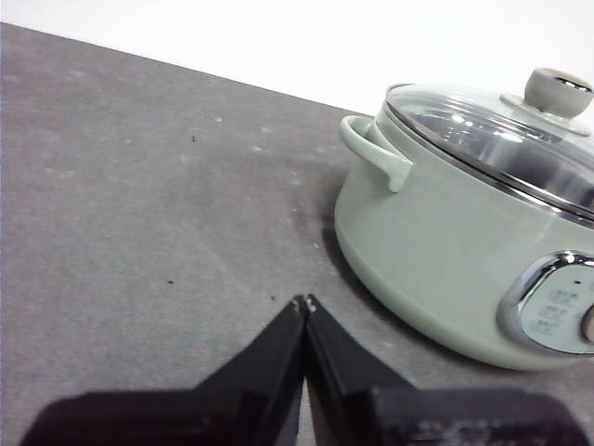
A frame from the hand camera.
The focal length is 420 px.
**Question:** Down or up in the picture: which way must the knob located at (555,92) go to end up at the pot located at (465,211)?
**Answer:** Down

**Question:** Compared with the pot located at (465,211), is the knob further right or left in the photo?
**Answer:** Right

